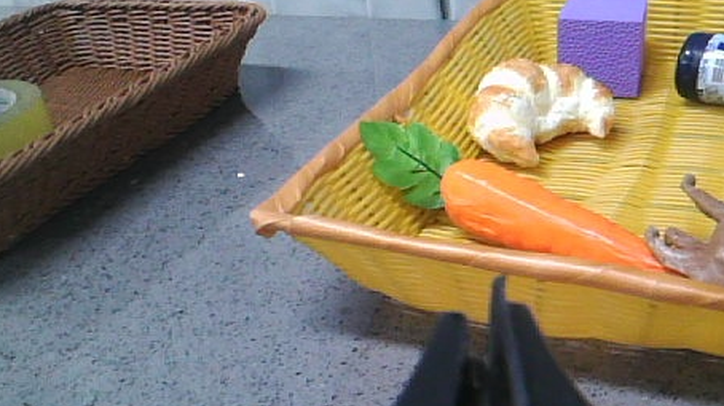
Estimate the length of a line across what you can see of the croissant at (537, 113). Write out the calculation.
True size ≈ 9.4 cm
Edges: (471, 106), (610, 122)
Apparent size = √((610 - 471)² + (122 - 106)²) = 140 px
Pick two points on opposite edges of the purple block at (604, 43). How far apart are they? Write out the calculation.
True size ≈ 6.2 cm
Edges: (558, 42), (645, 45)
Apparent size = √((645 - 558)² + (45 - 42)²) = 87 px
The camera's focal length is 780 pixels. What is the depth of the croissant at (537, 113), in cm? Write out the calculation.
Distance from the camera = focal length · true size / apparent size = 780 · 9.4 / 140 = 52.4 cm
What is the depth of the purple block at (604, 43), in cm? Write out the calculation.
Distance from the camera = focal length · true size / apparent size = 780 · 6.2 / 87 = 55.6 cm
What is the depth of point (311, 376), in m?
0.365
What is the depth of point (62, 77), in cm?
70.7
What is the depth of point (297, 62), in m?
0.729
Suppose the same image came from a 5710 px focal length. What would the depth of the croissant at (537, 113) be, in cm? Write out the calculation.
Distance from the camera = focal length · true size / apparent size = 5710 · 9.4 / 140 = 383.4 cm
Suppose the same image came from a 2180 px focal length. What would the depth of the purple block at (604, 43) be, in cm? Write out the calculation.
Distance from the camera = focal length · true size / apparent size = 2180 · 6.2 / 87 = 155.4 cm
